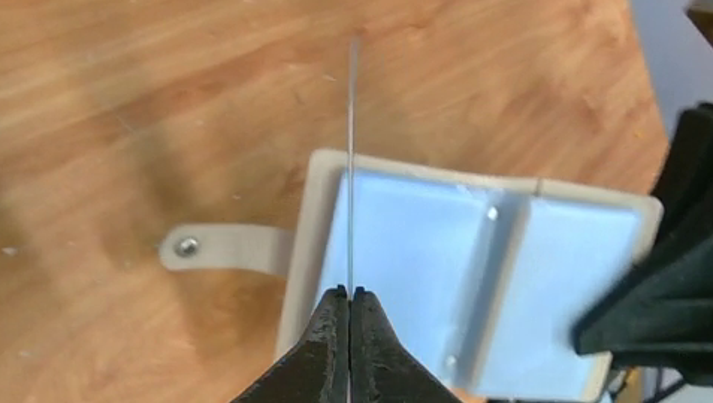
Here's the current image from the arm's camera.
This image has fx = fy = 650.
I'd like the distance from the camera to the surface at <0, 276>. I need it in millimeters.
It's about 244 millimeters away.
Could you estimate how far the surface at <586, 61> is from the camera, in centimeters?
Approximately 60.1 centimeters.
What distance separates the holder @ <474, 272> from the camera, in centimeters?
Roughly 27.1 centimeters.
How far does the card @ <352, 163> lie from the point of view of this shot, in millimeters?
I'd say 246 millimeters.
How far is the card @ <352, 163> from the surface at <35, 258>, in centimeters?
Roughly 13.1 centimeters in a straight line.
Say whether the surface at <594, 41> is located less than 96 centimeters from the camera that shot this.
yes
